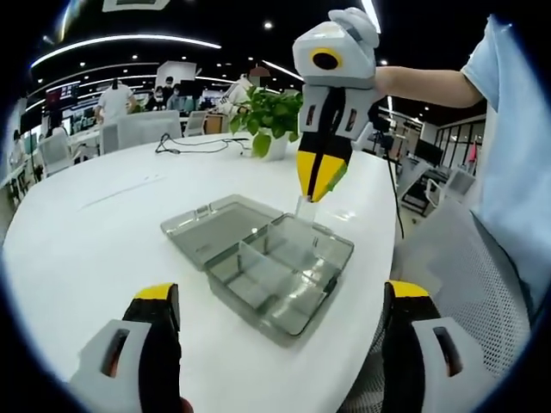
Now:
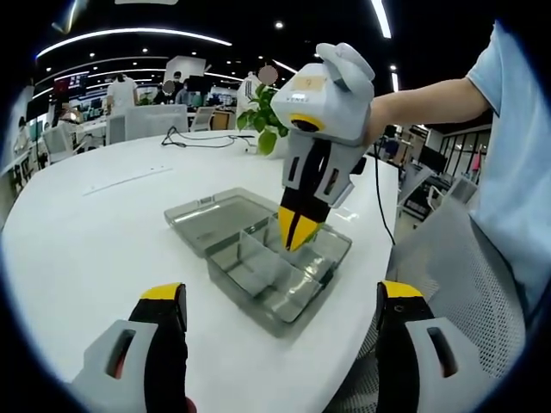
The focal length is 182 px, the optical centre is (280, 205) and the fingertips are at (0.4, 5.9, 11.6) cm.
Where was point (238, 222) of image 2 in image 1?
[236, 231]
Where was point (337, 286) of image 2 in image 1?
[340, 291]
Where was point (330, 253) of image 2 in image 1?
[332, 258]
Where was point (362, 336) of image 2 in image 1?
[370, 340]
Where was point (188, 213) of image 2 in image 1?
[185, 224]
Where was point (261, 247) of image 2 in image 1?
[260, 257]
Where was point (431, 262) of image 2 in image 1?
[435, 261]
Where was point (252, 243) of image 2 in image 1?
[252, 253]
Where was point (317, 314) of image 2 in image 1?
[322, 322]
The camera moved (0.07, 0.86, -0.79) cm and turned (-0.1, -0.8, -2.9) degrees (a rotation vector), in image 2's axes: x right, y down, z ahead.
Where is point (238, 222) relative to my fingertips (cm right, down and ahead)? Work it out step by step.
In image 1: (236, 231)
Lens distortion: small
Corrected for the turn = (236, 231) rotated by (0.1, 0.8, 2.9) degrees = (237, 228)
Shift in y = 228 - 222 = 6 px, too small to triangulate
Depth by eye: about 26.2 cm
Right of the camera: about -6.2 cm
Down from the camera: about 2.5 cm
From the fingertips = (right, down, depth) - fingertips = (-6.2, 2.5, 26.2) - (0.4, 5.9, 11.6) = (-6.6, -3.4, 14.6) cm
If I closed now, would that point be between the fingertips? no
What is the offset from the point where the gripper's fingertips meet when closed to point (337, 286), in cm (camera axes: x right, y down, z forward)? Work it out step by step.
In image 1: (340, 291)
Lens distortion: too large to triangulate
Depth by eye: about 22.1 cm
Right of the camera: about 7.7 cm
Down from the camera: about 10.9 cm
From the fingertips = (right, down, depth) - fingertips = (7.7, 10.9, 22.1) - (0.4, 5.9, 11.6) = (7.3, 5.0, 10.5) cm
If I closed now, would that point be between the fingertips? no
